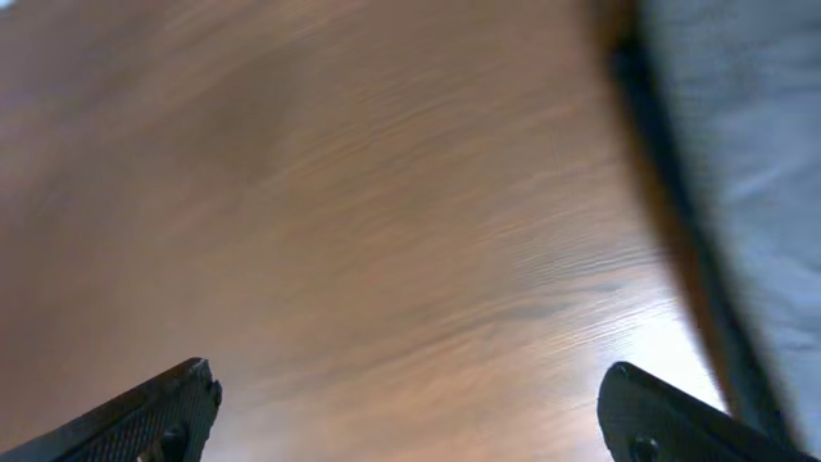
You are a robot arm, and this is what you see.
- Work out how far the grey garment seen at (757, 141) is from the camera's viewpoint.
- ~0.262 meters.
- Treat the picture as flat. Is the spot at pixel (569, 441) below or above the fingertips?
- Below.
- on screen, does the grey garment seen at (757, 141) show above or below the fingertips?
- Above.
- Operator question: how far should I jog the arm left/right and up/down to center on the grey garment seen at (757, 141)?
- Right 0.222 meters and up 0.013 meters.
